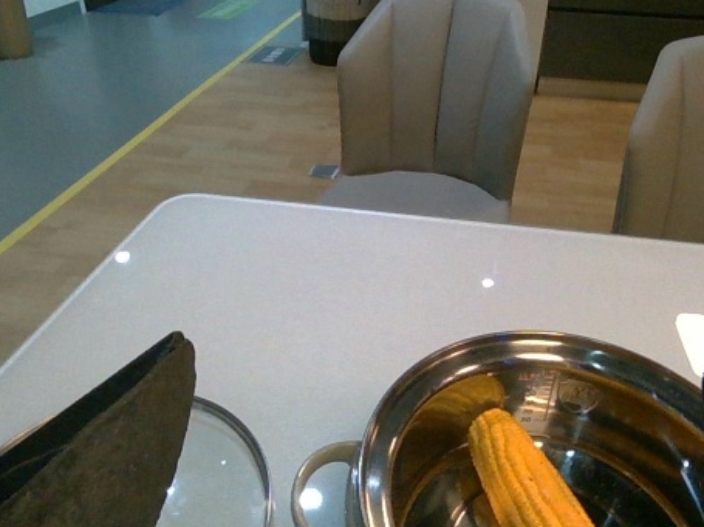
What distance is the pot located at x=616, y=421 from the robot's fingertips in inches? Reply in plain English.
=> Close to 14.0 inches.
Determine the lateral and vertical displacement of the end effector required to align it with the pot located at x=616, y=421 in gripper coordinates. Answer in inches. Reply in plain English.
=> It's 5.6 inches to the right and 9.7 inches down.
